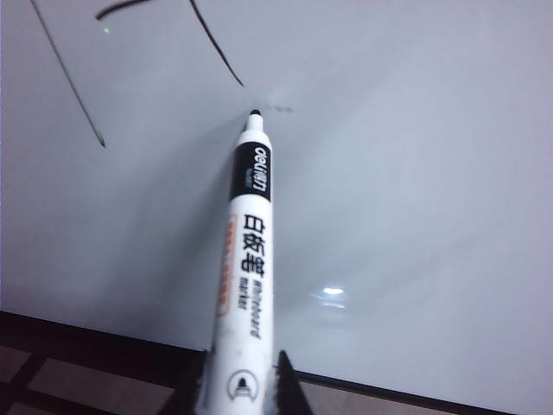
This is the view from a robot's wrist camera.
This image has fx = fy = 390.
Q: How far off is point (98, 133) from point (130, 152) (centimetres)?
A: 1.9 centimetres
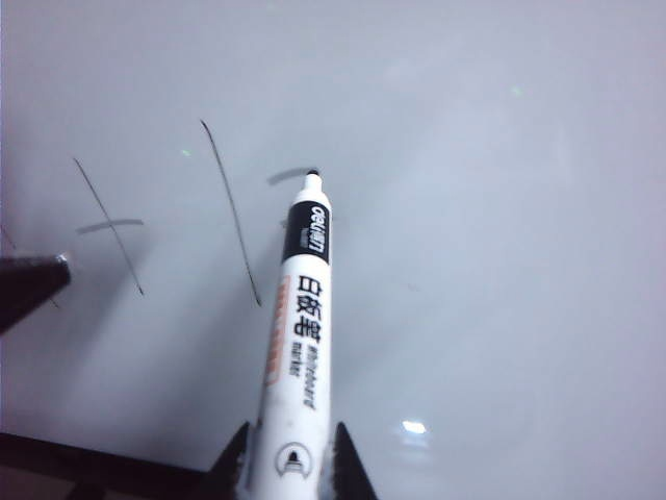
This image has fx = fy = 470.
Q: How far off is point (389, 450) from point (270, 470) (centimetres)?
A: 32.3 centimetres
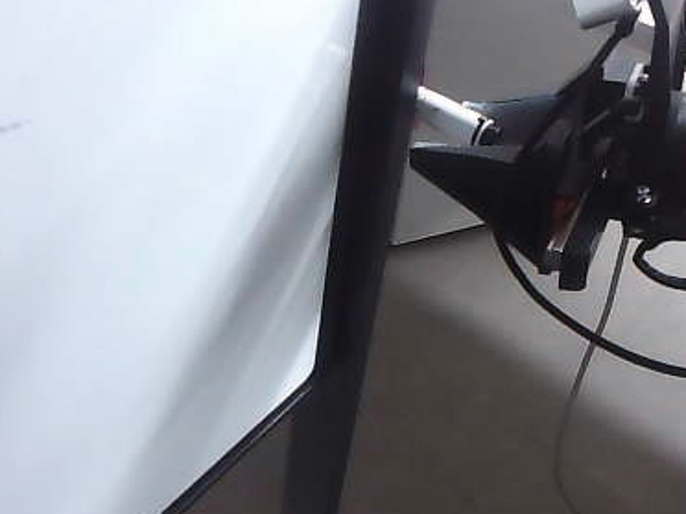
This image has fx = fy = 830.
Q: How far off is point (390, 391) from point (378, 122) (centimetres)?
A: 102.9 centimetres
